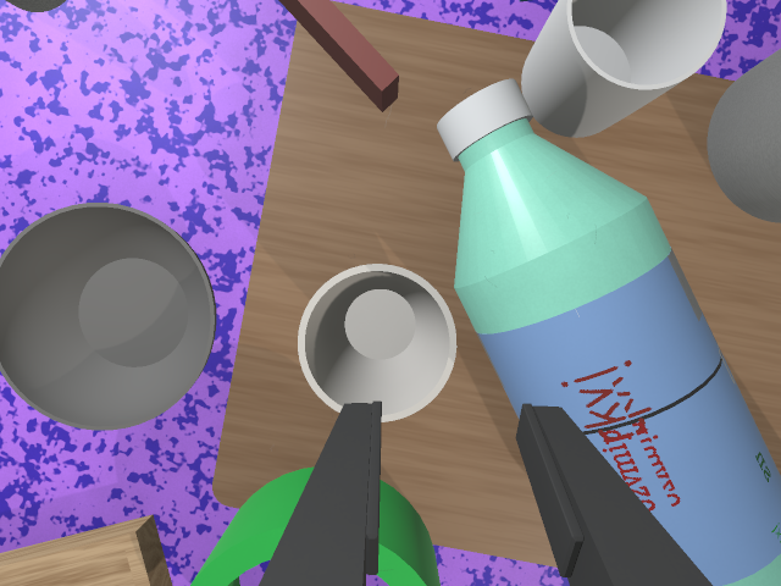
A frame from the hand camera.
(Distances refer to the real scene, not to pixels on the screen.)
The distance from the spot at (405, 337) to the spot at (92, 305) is 0.130 m.
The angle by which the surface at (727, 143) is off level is 86 degrees.
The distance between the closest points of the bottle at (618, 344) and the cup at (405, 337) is 0.009 m.
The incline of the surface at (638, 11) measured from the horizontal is 88 degrees.
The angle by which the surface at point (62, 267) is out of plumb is 48 degrees.
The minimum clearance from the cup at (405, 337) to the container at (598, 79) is 0.083 m.
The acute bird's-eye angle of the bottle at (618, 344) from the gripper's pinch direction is 62 degrees.
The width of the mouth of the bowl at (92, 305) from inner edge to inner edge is 0.081 m.
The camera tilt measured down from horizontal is 88 degrees.
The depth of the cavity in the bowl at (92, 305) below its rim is 0.022 m.
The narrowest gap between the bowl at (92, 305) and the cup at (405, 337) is 0.040 m.
